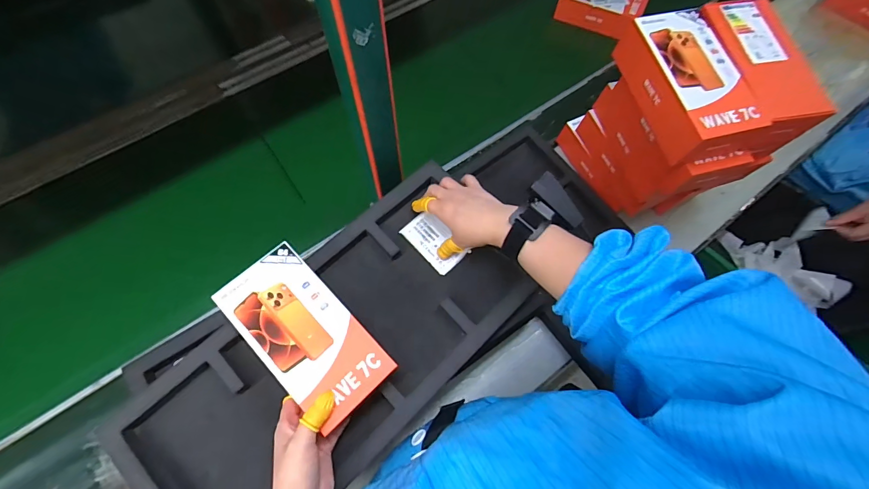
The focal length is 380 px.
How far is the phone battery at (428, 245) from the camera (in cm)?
50.2
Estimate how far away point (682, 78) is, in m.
0.430
